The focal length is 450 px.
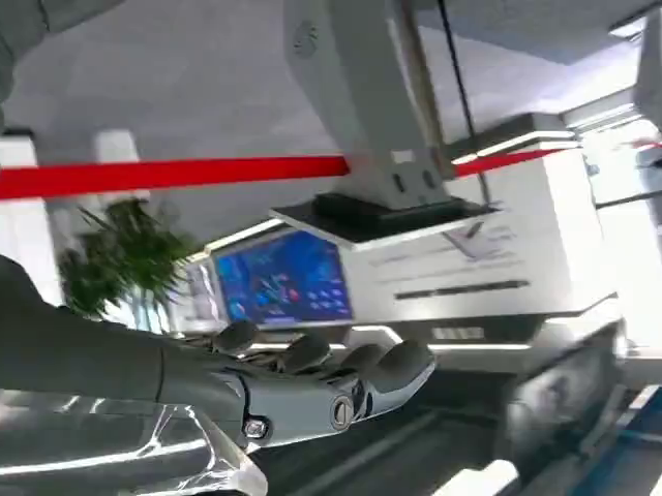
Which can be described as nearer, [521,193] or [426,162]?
[426,162]

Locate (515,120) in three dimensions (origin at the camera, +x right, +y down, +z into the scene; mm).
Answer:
(1888, -1319, 4774)

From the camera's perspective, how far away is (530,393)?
253.9cm

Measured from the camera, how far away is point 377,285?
628.2 cm

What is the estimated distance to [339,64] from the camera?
102.2 cm

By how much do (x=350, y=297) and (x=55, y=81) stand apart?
5.131 m

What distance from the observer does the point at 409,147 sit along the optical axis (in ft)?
3.491

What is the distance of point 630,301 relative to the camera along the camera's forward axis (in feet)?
16.255

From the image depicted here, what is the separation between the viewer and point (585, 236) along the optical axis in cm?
491.7

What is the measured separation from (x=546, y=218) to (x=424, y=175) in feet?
13.683

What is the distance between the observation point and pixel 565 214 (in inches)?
187.79

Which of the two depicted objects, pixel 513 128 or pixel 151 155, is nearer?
pixel 151 155

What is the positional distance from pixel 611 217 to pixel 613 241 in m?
0.256

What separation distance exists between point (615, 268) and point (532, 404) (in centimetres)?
316.8

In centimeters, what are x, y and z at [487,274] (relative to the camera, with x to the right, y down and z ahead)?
(175.4, 29.9, 521.3)

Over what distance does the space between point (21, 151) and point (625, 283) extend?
18.310 feet

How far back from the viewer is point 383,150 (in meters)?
1.025

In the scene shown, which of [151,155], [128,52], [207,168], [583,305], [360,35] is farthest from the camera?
[583,305]

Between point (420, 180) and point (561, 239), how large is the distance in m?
4.190

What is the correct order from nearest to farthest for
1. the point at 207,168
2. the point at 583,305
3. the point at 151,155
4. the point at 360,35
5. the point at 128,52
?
the point at 207,168, the point at 360,35, the point at 128,52, the point at 151,155, the point at 583,305

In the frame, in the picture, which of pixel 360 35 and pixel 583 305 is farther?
pixel 583 305

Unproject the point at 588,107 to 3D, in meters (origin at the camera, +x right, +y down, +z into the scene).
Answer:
(2.694, -1.480, 4.933)

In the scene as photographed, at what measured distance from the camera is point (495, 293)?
5.192 meters
